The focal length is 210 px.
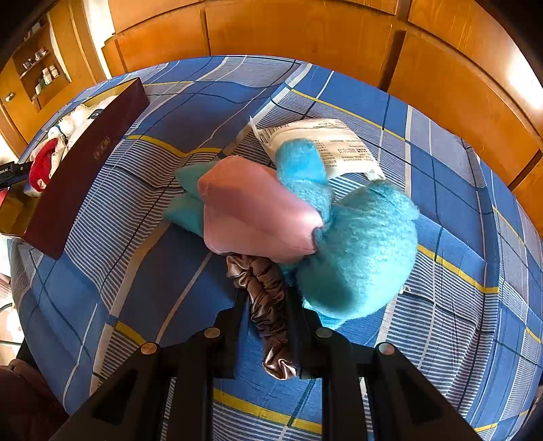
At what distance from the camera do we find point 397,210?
0.08 metres

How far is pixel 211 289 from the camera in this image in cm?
12.2

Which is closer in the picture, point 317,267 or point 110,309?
point 317,267

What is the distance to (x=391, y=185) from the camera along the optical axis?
0.261 ft

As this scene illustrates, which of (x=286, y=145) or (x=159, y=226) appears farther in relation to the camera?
(x=159, y=226)

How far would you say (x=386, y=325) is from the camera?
11.7 cm

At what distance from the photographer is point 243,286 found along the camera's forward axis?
0.374 feet

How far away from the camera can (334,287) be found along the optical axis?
84 millimetres

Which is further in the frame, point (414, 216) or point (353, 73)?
point (353, 73)

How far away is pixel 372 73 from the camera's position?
9.71 inches

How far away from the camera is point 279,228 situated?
3.53 inches

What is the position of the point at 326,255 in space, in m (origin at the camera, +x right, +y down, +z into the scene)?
(0.025, 0.008, 0.085)

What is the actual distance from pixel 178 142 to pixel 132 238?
0.364 feet

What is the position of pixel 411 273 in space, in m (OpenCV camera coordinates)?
(0.113, 0.029, 0.133)

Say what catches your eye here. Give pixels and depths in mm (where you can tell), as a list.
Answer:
- blue plaid bedspread [441,136]
- bronze satin scrunchie [268,298]: 111 mm
- white printed packet [325,139]: 151 mm

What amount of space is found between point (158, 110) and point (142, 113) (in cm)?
3.8

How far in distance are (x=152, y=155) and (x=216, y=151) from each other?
7.5 centimetres

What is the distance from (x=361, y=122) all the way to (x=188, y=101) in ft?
0.74
